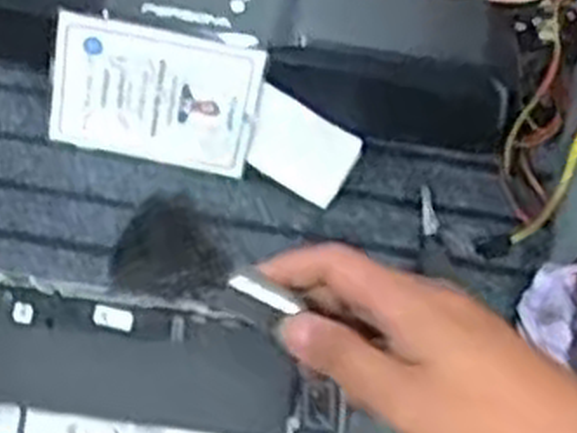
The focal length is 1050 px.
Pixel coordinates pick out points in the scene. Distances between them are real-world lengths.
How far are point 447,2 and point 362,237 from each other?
0.518ft

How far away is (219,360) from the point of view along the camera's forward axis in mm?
652

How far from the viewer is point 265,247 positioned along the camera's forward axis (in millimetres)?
701

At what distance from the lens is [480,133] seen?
2.317 ft

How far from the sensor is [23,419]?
623mm

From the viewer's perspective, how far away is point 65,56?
2.177 ft

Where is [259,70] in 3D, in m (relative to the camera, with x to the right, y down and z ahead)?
(-0.018, -0.091, 0.661)

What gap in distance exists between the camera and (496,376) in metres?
0.415

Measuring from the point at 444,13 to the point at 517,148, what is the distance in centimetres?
11.1

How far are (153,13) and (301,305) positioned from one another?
0.265 meters

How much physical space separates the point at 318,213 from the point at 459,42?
13.8 centimetres

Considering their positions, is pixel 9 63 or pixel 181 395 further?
pixel 9 63

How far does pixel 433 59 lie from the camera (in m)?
0.667

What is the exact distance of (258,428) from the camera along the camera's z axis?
63.9 centimetres

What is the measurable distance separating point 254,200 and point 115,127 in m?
0.104

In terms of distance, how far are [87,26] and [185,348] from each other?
211 mm

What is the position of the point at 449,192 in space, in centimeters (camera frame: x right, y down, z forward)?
(10.5, -1.6, 71.3)

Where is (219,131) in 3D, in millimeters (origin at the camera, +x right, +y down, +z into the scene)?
(-45, -55, 686)

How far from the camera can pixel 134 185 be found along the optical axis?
2.273ft
